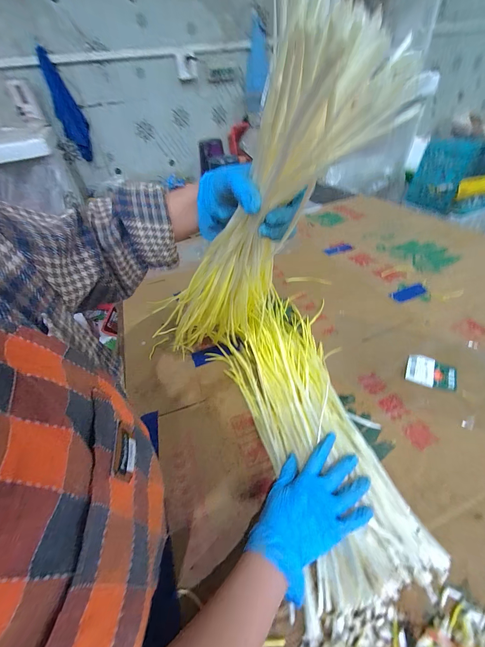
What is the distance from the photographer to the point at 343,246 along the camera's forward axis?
2.958 feet

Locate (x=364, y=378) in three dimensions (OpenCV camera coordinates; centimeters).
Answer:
(24.0, 10.7, 50.8)

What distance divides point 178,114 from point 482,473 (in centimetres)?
163.6

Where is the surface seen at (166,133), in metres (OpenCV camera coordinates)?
(-0.373, -0.929, 1.268)

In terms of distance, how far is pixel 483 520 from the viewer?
33.5 centimetres

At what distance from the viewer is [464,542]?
1.058 feet

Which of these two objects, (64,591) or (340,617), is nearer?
(64,591)

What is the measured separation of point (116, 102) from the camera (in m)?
1.14

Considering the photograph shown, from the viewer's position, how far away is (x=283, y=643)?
10.83 inches

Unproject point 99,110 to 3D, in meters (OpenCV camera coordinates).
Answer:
(-0.629, -0.934, 1.137)

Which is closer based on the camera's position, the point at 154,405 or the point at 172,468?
the point at 172,468

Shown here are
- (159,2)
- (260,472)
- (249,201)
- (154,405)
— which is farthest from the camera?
(159,2)

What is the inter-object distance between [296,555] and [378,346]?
0.41 meters

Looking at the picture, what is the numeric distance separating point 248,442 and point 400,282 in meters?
0.61

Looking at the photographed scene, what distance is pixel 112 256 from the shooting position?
33.2 centimetres

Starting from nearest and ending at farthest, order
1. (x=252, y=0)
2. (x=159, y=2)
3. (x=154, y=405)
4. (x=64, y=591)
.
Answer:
(x=64, y=591), (x=154, y=405), (x=159, y=2), (x=252, y=0)

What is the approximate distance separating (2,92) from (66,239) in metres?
1.31

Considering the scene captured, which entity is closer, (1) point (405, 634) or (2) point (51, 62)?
(1) point (405, 634)

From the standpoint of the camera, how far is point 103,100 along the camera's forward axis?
1.12 meters

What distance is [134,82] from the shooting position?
43.65 inches

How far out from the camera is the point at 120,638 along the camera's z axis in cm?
16.2

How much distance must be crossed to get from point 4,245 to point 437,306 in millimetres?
806

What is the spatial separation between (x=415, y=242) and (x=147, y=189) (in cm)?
91.1
